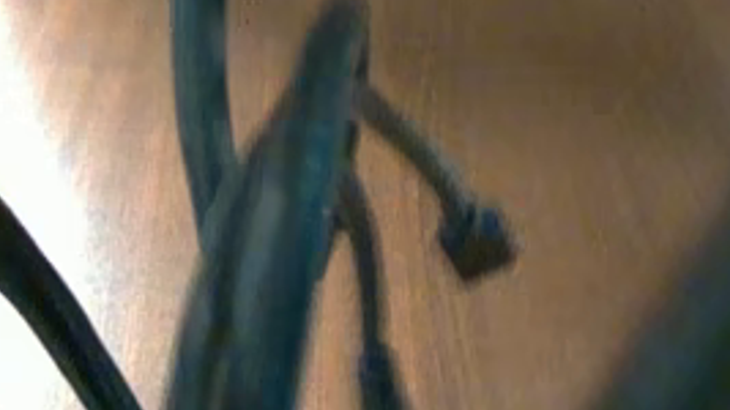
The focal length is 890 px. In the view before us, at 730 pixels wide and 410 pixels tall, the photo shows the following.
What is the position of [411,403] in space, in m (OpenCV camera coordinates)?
(0.024, 0.109, 0.504)

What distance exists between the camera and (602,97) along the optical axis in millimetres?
722

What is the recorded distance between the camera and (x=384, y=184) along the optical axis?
62.2 cm

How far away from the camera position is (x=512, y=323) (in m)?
0.55

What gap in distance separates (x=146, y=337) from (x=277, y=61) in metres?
0.28

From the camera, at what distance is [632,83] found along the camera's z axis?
73.9 centimetres

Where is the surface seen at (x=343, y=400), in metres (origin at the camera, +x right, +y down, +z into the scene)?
(-0.013, 0.108, 0.498)

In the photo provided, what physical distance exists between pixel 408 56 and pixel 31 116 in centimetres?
30.3

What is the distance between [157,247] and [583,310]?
0.27 m

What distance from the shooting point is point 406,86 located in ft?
2.30

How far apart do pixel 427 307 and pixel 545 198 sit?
0.14m

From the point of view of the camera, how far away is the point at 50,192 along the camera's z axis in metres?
0.58

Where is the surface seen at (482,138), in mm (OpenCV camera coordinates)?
(85, -50, 670)

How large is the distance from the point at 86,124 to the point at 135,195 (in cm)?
8.3

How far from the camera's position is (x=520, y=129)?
68.0 centimetres

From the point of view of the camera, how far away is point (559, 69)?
739mm

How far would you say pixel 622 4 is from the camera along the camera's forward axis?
821mm

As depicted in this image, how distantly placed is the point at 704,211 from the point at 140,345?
39.4cm
